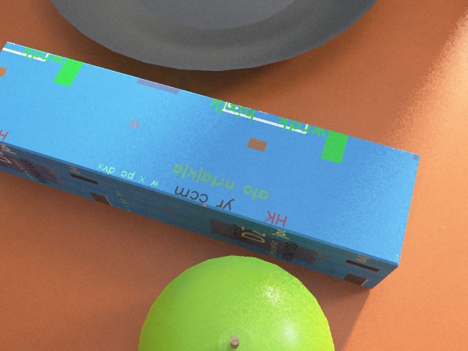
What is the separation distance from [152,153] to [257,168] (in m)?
0.042

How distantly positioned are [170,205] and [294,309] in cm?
7.0

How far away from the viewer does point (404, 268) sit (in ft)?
0.702

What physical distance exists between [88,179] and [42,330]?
66 millimetres

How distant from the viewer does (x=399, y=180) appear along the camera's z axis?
0.188 meters

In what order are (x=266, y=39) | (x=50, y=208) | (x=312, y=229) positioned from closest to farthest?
(x=312, y=229) < (x=50, y=208) < (x=266, y=39)

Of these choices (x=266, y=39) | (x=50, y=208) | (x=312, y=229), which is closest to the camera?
(x=312, y=229)

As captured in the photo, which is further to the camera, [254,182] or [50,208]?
[50,208]

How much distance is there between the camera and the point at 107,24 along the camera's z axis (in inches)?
9.87

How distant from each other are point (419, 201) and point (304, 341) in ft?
0.357

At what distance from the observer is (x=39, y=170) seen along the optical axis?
0.699ft

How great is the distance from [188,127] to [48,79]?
0.214ft

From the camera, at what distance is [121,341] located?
0.203 metres

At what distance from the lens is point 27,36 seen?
10.66 inches

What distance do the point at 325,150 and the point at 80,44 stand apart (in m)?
0.154

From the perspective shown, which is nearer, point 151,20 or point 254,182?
point 254,182

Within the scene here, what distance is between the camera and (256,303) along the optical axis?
149 millimetres

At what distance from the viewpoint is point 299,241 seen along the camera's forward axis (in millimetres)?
186

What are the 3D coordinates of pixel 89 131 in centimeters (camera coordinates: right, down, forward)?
(-5.8, -1.8, 19.8)

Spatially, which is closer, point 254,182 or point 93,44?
point 254,182

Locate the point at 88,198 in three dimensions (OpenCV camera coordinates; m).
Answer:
(-0.068, 0.011, 0.228)

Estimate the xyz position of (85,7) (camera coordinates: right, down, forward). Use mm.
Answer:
(-77, -87, 254)

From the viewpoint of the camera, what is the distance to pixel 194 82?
256mm
